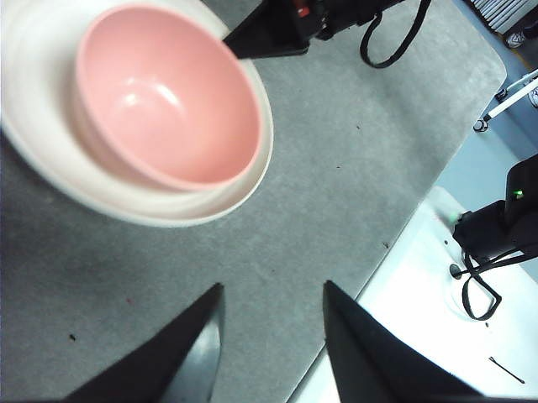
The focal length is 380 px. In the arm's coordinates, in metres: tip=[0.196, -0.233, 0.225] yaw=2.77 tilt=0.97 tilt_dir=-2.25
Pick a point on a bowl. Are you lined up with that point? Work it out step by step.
Bowl: pixel (169, 113)
Spot straight below the gripper: (165, 373)
Offset right in the picture ≈ -0.036 m
Offset up in the picture ≈ 0.186 m
Picture right, in the arm's axes = (cos(yaw), sin(yaw)) = (cos(2.77), sin(2.77)) = (-0.932, 0.363)
Picture up, in the arm's axes = (-sin(yaw), cos(yaw)) = (-0.363, -0.932)
Move = offset right × picture right + offset up × picture up = -0.036 × (-0.932, 0.363) + 0.186 × (-0.363, -0.932) = (-0.034, -0.186) m
Target = tip + move = (0.196, -0.233) + (-0.034, -0.186) = (0.162, -0.419) m
Length of the move = √((-0.034)² + (-0.186)²) = 0.189 m
Lined up (within 0.02 m)? 0.189 ≥ 0.02, so no
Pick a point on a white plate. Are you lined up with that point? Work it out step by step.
White plate: pixel (42, 31)
Spot straight below the gripper: (165, 373)
Offset right in the picture ≈ -0.128 m
Offset up in the picture ≈ 0.195 m
Picture right, in the arm's axes = (cos(yaw), sin(yaw)) = (cos(2.77), sin(2.77)) = (-0.932, 0.363)
Picture up, in the arm's axes = (-sin(yaw), cos(yaw)) = (-0.363, -0.932)
Move = offset right × picture right + offset up × picture up = -0.128 × (-0.932, 0.363) + 0.195 × (-0.363, -0.932) = (0.049, -0.228) m
Target = tip + move = (0.196, -0.233) + (0.049, -0.228) = (0.245, -0.461) m
Length of the move = √(0.049² + (-0.228)²) = 0.233 m
Lined up (within 0.02 m)? 0.233 ≥ 0.02, so no
